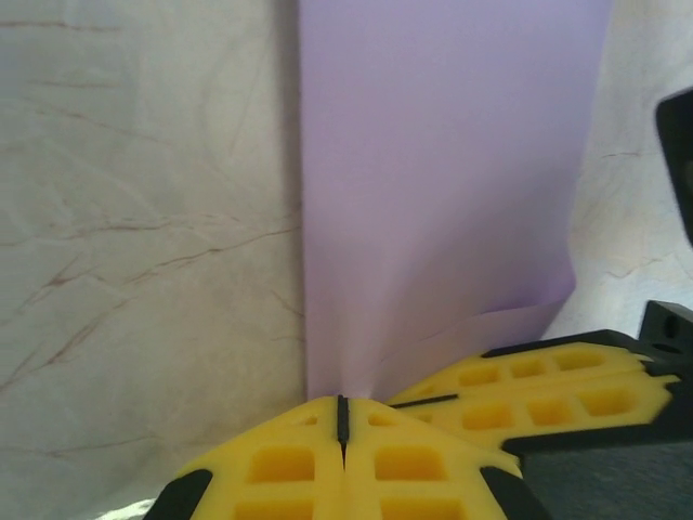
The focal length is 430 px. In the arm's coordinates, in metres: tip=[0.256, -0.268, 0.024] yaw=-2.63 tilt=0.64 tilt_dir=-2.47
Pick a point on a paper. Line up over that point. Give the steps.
Paper: pixel (446, 108)
Going straight down, the gripper lands at: (325, 405)
Offset right in the picture ≈ 0.031 m
Offset up in the picture ≈ 0.064 m
Picture right, in the arm's axes = (cos(yaw), sin(yaw)) = (cos(-2.63), sin(-2.63)) = (-0.872, -0.490)
Picture up, in the arm's axes = (-sin(yaw), cos(yaw)) = (0.490, -0.872)
Move = offset right × picture right + offset up × picture up = 0.031 × (-0.872, -0.490) + 0.064 × (0.490, -0.872) = (0.004, -0.071) m
New position = tip + move = (0.256, -0.268) + (0.004, -0.071) = (0.260, -0.339) m
Distance to move = √(0.004² + (-0.071)²) = 0.071 m
Lined up to begin with (within 0.02 m)? 0.071 ≥ 0.02, so no
